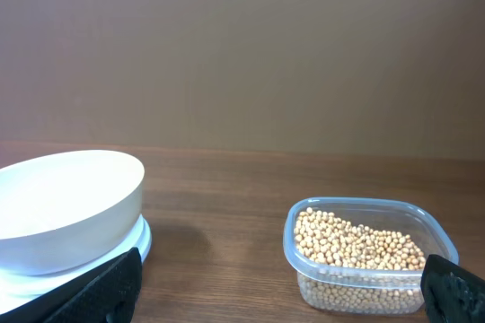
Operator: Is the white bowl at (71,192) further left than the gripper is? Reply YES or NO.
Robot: YES
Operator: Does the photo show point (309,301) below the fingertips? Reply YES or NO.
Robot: YES.
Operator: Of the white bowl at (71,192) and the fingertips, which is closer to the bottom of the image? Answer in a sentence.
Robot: The fingertips are nearer the bottom of the image than the white bowl at (71,192).
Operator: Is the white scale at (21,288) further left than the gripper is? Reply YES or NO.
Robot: YES
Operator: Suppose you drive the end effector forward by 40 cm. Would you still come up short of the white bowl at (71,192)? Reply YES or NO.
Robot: NO
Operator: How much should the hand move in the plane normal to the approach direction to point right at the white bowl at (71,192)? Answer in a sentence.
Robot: Move the gripper 26.8 cm to the left and 11.6 cm down.
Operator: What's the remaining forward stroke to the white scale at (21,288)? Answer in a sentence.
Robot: The fingertips would come level with the white scale at (21,288) after a forward move of 11.6 cm.
